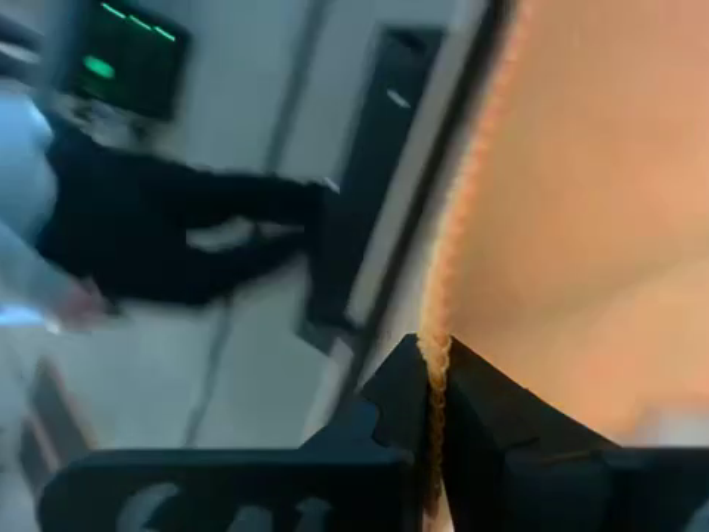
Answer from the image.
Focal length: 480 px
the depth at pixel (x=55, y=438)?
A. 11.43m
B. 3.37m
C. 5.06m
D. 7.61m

B

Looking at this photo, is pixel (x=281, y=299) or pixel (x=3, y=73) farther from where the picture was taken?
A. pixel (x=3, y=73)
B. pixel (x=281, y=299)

A

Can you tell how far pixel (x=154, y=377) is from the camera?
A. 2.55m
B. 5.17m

A

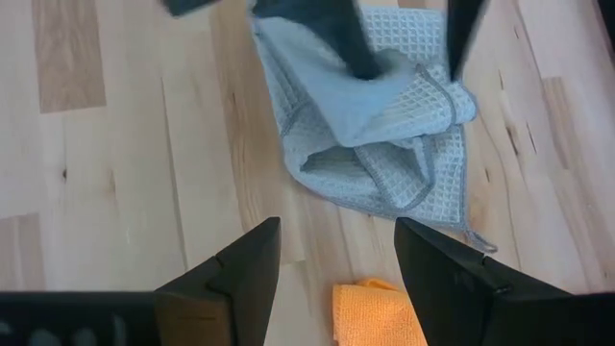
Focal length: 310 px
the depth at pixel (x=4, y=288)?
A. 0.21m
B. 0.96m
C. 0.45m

A

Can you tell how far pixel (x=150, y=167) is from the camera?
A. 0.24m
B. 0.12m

A

